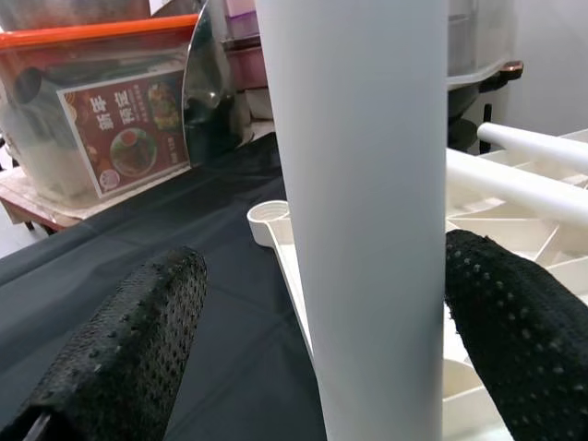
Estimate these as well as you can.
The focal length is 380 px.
Q: Depth reading at the spot at (343, 381), in centimeters? Roughly is fine.
A: 9 cm
Q: Depth reading at the spot at (188, 329), in centimeters? Roughly is fine.
A: 8 cm
Q: Depth reading at the spot at (167, 96), in centimeters? Roughly is fine.
A: 71 cm
Q: Depth reading at the leg at (358, 211), in centimeters? Roughly is fine.
A: 7 cm
Q: Depth reading at the spot at (382, 273), in centimeters? Roughly is fine.
A: 7 cm
Q: Depth reading at the orange-lidded box at (90, 119), in centimeters? Roughly is fine.
A: 62 cm
Q: Does the spot at (336, 412) sit beyond the 4 cm mark from the camera? True or false?
A: True
Q: Find the depth of the spot at (128, 68). (in centimeters) Roughly is fine.
A: 65 cm
